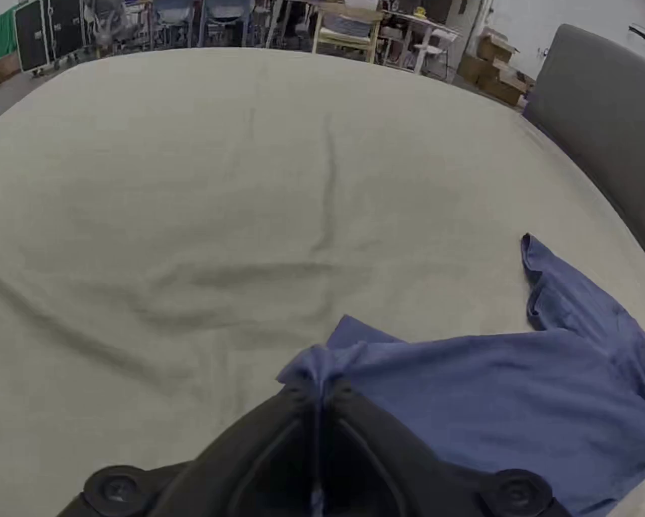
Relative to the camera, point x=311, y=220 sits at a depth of 307 mm.
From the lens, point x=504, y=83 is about 3654 mm away.
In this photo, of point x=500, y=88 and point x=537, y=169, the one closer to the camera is point x=537, y=169.
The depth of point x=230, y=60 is 719 mm.
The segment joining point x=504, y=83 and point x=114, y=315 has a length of 5666 mm.
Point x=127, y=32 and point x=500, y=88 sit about 5561 mm from each other.
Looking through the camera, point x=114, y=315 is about 200 mm away.
